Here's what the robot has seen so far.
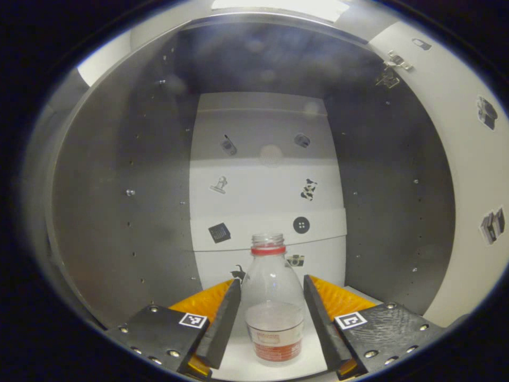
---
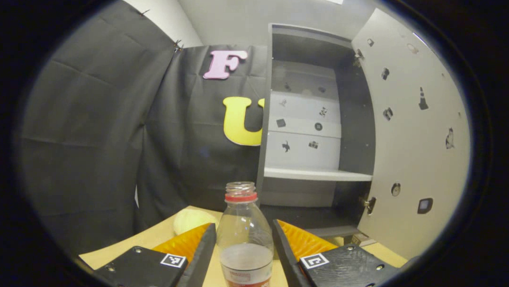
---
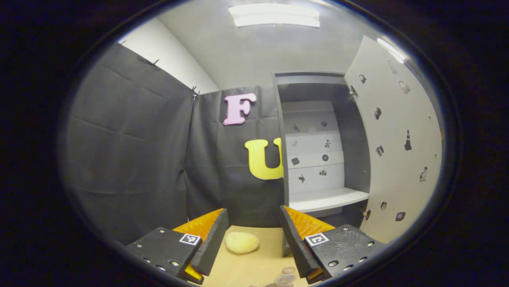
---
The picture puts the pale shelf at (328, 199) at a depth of 457 mm.
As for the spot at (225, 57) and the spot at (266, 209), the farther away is the spot at (225, 57).
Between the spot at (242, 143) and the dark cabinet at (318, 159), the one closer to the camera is the dark cabinet at (318, 159).
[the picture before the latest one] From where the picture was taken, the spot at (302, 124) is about 690 mm away.
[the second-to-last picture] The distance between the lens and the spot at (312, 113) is 696 mm.
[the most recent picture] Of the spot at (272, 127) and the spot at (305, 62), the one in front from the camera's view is the spot at (272, 127).
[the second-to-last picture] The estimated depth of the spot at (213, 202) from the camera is 794 mm.
